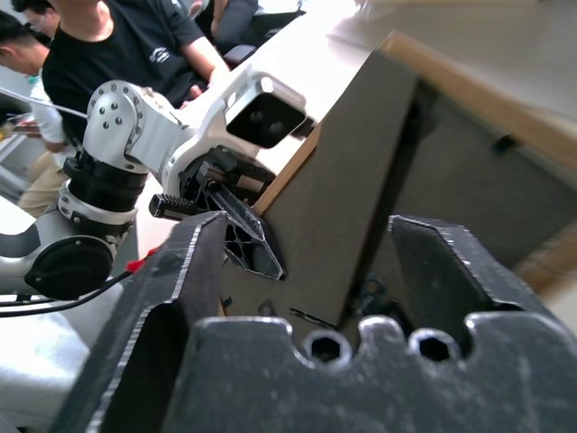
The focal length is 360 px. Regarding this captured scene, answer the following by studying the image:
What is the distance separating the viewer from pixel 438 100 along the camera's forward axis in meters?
0.131

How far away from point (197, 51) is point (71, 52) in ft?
1.081

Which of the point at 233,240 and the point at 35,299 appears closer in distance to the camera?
the point at 233,240

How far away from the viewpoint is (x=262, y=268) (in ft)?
0.611

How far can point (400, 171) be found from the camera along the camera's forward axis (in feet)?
0.464

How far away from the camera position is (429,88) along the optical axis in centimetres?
13.4

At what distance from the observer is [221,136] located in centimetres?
22.4

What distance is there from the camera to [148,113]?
26.3cm

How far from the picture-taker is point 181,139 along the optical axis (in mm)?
255

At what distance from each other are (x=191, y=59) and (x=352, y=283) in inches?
41.70

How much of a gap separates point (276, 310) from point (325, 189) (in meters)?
0.068

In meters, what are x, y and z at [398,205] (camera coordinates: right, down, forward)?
(0.046, -0.004, 0.141)

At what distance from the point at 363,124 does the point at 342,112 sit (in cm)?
1.4

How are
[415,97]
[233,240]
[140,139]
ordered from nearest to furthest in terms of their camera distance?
1. [415,97]
2. [233,240]
3. [140,139]

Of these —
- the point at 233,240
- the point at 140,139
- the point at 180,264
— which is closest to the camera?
the point at 180,264

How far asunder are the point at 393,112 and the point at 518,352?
0.108 m

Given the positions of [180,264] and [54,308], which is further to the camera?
[54,308]

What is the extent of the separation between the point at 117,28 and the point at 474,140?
1082mm

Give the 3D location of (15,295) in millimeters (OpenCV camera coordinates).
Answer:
(-225, 67, 295)

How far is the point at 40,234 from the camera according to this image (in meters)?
0.289

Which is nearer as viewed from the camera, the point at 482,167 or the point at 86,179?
the point at 482,167

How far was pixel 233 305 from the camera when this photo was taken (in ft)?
0.688

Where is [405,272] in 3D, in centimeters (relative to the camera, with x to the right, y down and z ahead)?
(3.5, 1.6, 10.3)
